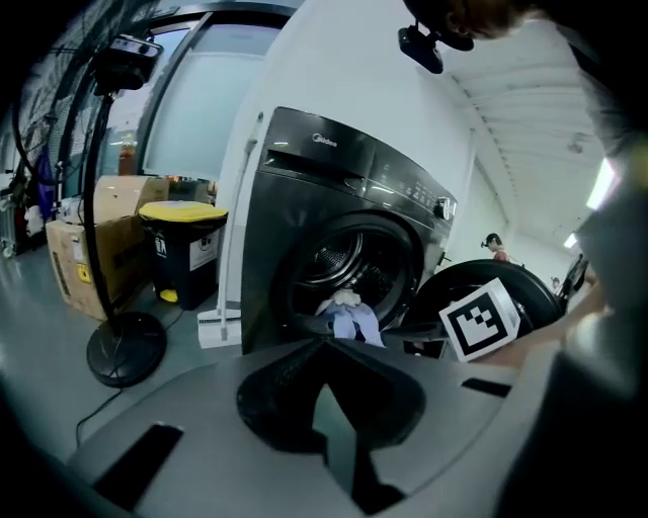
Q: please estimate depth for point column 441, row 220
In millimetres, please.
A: It's roughly 376mm from the lens.
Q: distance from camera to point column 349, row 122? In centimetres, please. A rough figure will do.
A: It's 78cm away.
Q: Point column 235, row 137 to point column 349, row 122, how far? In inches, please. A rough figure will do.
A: 28in or so.
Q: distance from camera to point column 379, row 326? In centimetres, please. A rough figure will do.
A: 51cm.
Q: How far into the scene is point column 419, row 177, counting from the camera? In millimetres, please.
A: Roughly 301mm.
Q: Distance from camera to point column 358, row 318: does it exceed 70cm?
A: No.
